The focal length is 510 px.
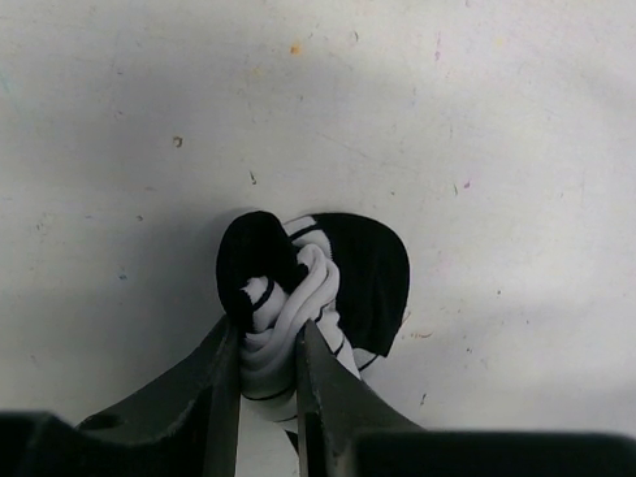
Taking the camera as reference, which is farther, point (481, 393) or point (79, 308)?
point (481, 393)

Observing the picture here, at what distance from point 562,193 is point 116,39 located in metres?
0.215

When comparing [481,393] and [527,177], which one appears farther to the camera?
[481,393]

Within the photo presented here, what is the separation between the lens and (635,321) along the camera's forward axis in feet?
1.186

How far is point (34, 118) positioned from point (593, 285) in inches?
11.92

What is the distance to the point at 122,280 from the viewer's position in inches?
5.45

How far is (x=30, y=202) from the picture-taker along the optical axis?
0.119 metres

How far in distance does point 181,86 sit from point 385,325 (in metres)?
0.109

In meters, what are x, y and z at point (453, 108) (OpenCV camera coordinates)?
(0.050, -0.048, 0.193)

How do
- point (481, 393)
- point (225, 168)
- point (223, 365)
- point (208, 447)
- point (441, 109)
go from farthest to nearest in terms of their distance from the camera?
point (481, 393) → point (441, 109) → point (225, 168) → point (223, 365) → point (208, 447)

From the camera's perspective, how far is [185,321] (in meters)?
0.154

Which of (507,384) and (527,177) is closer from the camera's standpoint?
(527,177)

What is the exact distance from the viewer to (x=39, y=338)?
0.129 meters

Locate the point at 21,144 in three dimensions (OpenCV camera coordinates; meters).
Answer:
(-0.069, -0.022, 0.115)

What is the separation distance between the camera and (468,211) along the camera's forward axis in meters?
0.217

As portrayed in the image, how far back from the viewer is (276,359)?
0.452 ft

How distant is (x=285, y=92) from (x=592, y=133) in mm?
175

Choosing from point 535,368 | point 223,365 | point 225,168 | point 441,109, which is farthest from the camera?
point 535,368

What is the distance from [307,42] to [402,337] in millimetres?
126

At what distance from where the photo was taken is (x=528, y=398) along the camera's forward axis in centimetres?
30.5

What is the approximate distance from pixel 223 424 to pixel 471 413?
22.0 cm

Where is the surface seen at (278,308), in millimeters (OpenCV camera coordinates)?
(-11, 20, 140)

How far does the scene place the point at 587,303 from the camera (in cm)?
30.9
